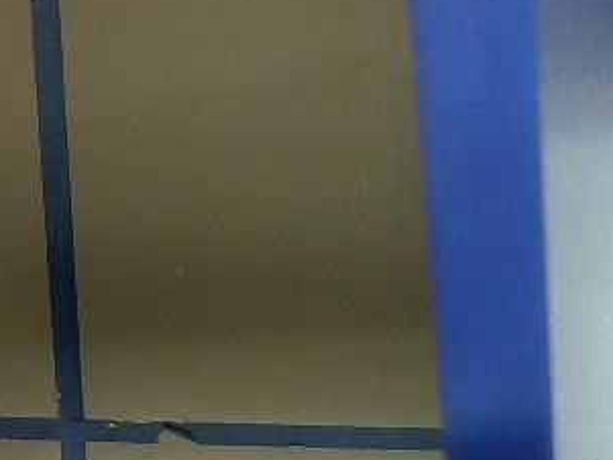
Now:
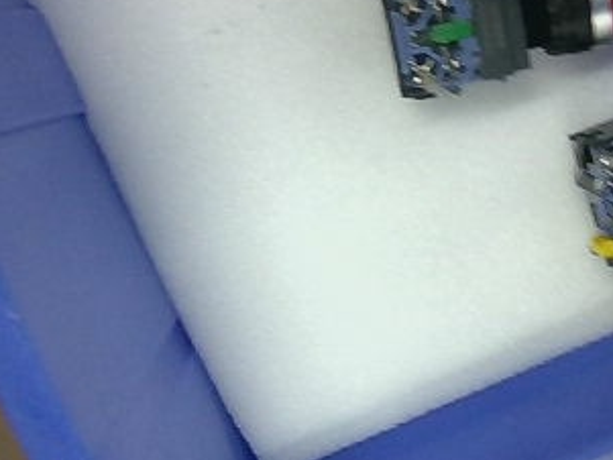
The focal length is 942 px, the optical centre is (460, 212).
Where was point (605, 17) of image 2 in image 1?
out of view
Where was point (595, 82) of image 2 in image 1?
out of view
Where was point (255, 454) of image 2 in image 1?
out of view
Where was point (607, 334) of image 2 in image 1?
out of view
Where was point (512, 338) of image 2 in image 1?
out of view
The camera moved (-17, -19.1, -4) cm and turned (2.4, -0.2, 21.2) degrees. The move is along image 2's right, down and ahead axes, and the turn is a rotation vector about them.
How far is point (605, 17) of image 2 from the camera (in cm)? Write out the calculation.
Same point in image 1: out of view, so can't triangulate
Depth by eye ≈ 27.6 cm
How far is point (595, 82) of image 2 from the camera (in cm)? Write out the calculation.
Same point in image 1: out of view, so can't triangulate
Depth by eye ≈ 31.3 cm
